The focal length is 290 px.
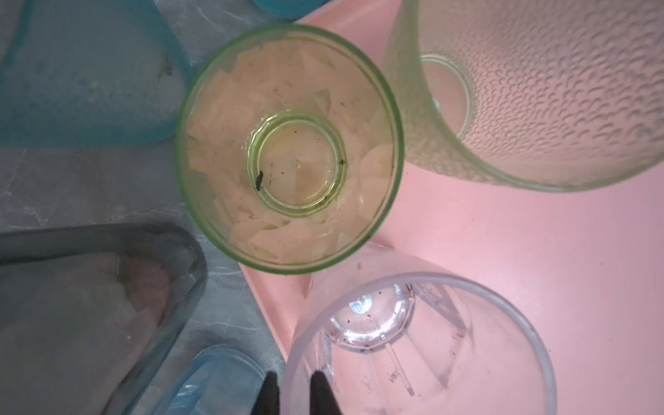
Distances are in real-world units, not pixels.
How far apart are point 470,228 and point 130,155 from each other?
0.205 m

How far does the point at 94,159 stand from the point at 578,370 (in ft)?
1.043

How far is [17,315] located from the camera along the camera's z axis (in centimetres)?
5.7

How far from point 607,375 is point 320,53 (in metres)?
0.241

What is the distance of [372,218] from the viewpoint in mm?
101

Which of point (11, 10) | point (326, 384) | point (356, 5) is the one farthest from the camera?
point (356, 5)

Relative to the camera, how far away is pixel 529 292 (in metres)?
0.187

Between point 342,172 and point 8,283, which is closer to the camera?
point 8,283

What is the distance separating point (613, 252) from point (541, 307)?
4.8 centimetres

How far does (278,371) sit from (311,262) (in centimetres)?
12.2

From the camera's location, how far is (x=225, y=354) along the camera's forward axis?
176 mm

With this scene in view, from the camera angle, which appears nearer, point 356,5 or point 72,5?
point 72,5

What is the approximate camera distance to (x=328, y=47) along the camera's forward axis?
93 mm

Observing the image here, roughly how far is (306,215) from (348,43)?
9.4cm

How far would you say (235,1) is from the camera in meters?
0.164

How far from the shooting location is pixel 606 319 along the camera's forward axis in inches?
7.54

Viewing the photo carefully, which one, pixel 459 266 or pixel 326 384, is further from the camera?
pixel 459 266

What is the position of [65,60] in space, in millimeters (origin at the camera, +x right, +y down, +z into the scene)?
(-66, -34, 67)

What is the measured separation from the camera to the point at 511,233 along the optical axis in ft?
0.600

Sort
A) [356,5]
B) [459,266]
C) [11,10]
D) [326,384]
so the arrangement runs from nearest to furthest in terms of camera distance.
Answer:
1. [11,10]
2. [326,384]
3. [356,5]
4. [459,266]

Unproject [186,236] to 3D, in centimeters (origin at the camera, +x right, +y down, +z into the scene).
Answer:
(-8.8, 1.6, 16.7)

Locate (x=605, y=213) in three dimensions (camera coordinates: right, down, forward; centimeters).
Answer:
(15.2, 0.4, 18.5)

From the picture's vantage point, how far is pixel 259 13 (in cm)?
16.5
